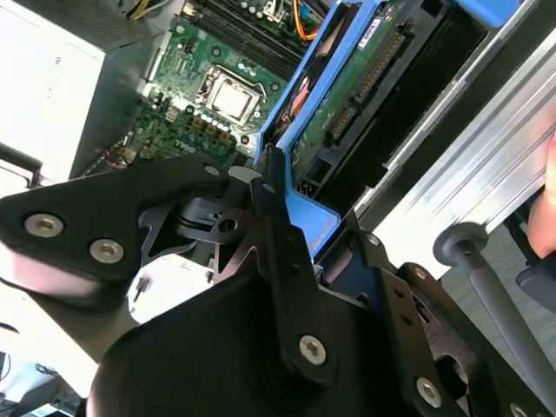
Query: Work out how far pixel 476,44 is from the camera's viewpoint. (Unit: centimetres)
Result: 11.2 cm.
Query: Checking: how far is the box at 48,87 from my camera right now? (Unit: centimetres)
Result: 26.2 cm.
Query: What's the distance to pixel 242,120 from the camera position? (Unit: centimetres)
Result: 41.5 cm.
